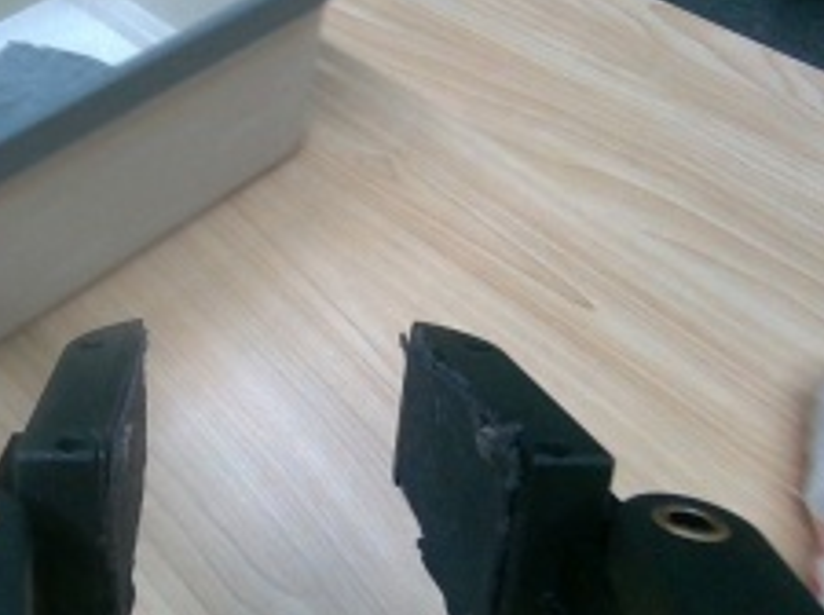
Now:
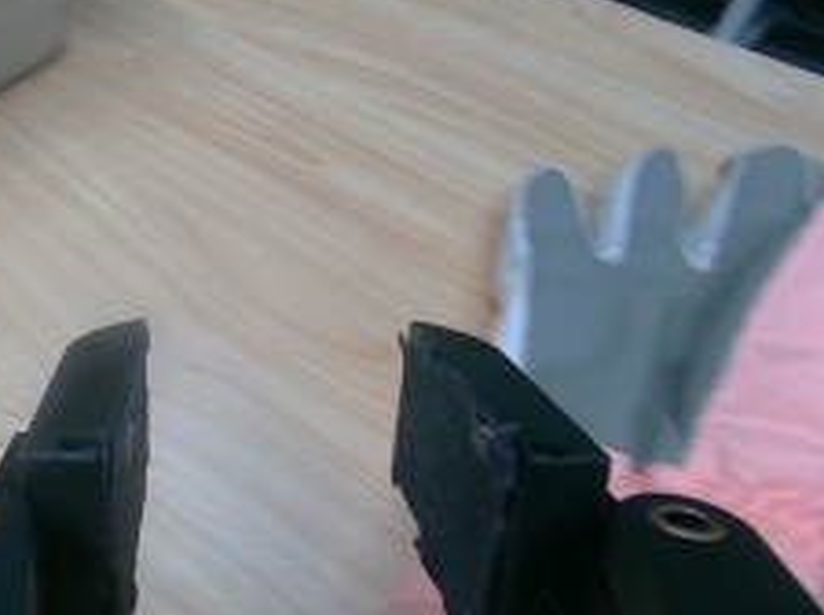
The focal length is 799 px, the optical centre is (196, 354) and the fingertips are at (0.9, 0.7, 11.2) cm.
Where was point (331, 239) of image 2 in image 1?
[607, 405]
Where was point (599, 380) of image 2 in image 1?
out of view
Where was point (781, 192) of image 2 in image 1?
out of view
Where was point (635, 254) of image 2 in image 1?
out of view
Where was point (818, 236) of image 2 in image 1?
out of view
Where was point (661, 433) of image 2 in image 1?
out of view
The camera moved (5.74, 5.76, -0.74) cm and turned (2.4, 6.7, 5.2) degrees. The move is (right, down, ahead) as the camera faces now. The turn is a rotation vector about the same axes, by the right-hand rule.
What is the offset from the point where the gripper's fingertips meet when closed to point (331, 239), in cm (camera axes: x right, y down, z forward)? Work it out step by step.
Match in image 1: (607, 405)
Lens distortion: small
With the camera's turn undone = (607, 405) rotated by (-2.4, -6.7, -5.2) degrees = (500, 404)
Parallax in x = 500 - 331 = 169 px
Pixels from centre = 500 - 196 = 304 px
Depth = (focal length * move right - pixels from centre * move ahead) / parallax = (799 * 5.74 - 304 * (-0.74)) / 169 = (4586.26 - (-224.96)) / 169 = 4811.22 / 169 = 28.5 cm
Right of the camera = (x - centre x) * depth / focal length = (331 - 196) * 28.5 / 799 = 4.8 cm
Down from the camera = (y - centre y) * depth / focal length = (239 - 354) * 28.5 / 799 = -4.1 cm
Offset = (right, down, depth) - fingertips = (4.8, -4.1, 28.5) - (0.9, 0.7, 11.2) = (3.9, -4.8, 17.3) cm
Would closing now pinch that exact spot? no
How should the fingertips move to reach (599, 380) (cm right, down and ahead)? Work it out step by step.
Match in image 1: out of view, so can't triangulate
Depth: about 20.0 cm
Right of the camera = (x - centre x) * depth / focal length = (599 - 196) * 20.0 / 799 = 10.1 cm
Down from the camera = (y - centre y) * depth / focal length = (380 - 354) * 20.0 / 799 = 0.7 cm
Offset = (right, down, depth) - fingertips = (10.1, 0.7, 20.0) - (0.9, 0.7, 11.2) = (9.2, 0.0, 8.8) cm
Would closing now pinch that exact spot? no
